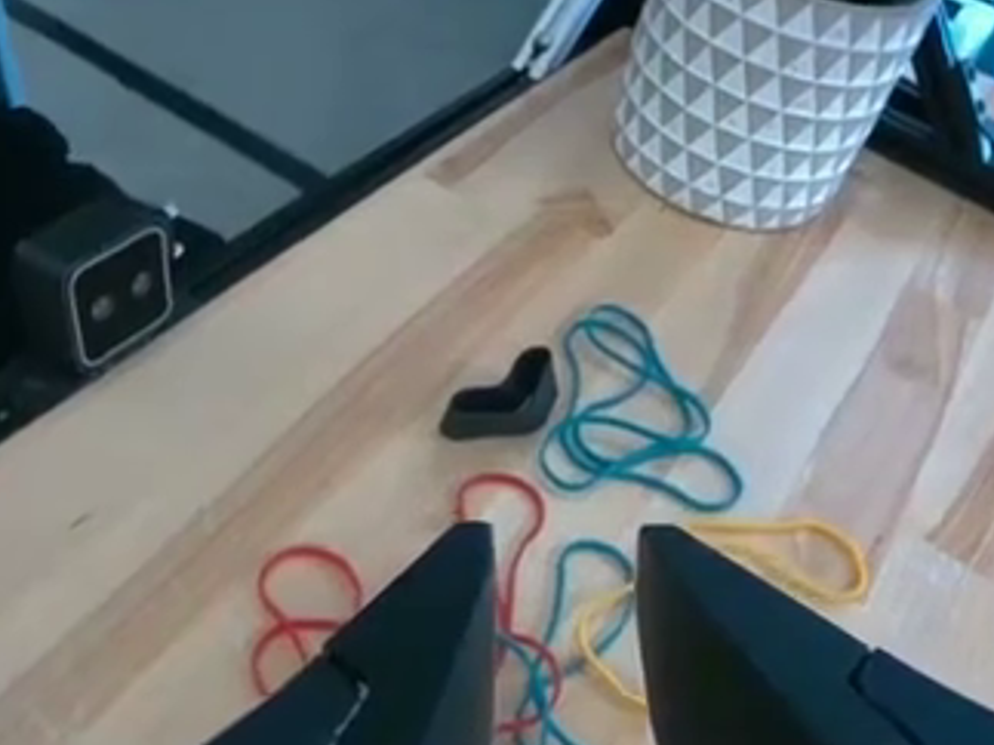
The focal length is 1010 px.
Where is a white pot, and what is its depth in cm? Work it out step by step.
Location: (767, 63)
Edges: (635, 44), (876, 119)
Size in the image = √((876 − 635)² + (119 − 44)²) = 252 px
Actual size ≈ 12.2 cm
Depth = focal length × actual size / size in the image = 1010 × 12.2 / 252 = 48.9 cm
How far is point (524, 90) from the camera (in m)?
0.566
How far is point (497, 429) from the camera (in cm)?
37.8
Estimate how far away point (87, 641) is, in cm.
29.6
